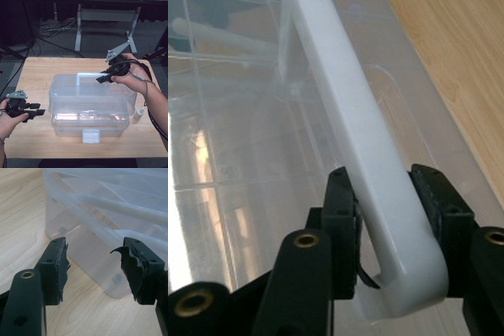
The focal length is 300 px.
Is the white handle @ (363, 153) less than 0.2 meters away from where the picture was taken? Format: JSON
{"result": true}
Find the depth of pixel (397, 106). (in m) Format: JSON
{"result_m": 0.387}
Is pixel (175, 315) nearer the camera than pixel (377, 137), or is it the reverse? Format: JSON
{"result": "pixel (175, 315)"}
